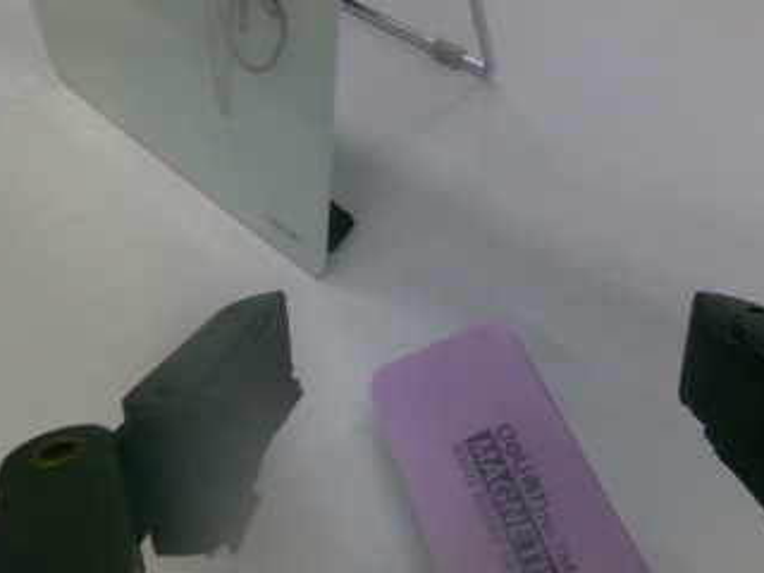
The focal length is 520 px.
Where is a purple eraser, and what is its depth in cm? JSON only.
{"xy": [514, 512], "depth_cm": 14.2}
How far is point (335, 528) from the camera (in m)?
0.17
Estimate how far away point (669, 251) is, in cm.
21.1
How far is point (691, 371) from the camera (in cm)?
9.4
